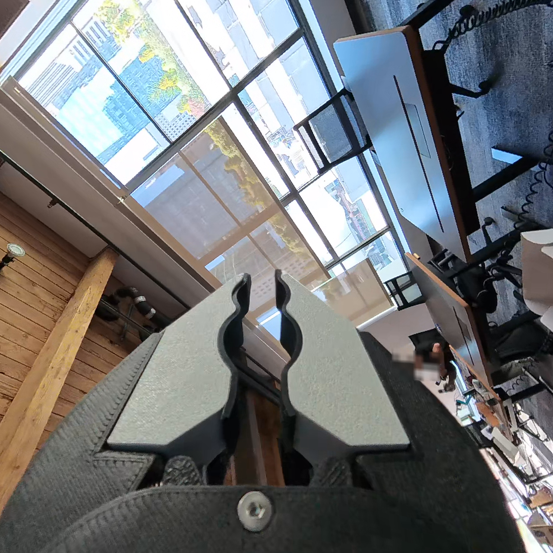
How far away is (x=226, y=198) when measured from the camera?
11.850 feet

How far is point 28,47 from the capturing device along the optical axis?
246.4cm

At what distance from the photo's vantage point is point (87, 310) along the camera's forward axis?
2.419 meters

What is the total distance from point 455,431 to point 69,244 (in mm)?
3878

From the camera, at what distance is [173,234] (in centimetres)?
367.1

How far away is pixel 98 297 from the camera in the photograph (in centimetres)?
261.5

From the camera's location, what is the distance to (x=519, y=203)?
224.8 centimetres

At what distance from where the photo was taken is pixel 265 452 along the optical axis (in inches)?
152.83

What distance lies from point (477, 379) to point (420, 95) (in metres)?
2.974

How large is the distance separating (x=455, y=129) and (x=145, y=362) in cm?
167.7

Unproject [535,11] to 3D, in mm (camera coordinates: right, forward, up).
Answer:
(1114, 1472, 1138)

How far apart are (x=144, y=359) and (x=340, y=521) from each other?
0.206 ft

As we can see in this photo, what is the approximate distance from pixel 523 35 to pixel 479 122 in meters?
0.636

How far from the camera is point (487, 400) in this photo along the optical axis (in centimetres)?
314.2

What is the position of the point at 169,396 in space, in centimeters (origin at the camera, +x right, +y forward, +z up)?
(-2.7, 7.1, -3.0)

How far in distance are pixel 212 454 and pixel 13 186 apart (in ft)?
12.394

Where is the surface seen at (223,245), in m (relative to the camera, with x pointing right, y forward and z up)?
(-0.710, 3.897, 0.370)

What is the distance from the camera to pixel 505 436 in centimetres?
332.6
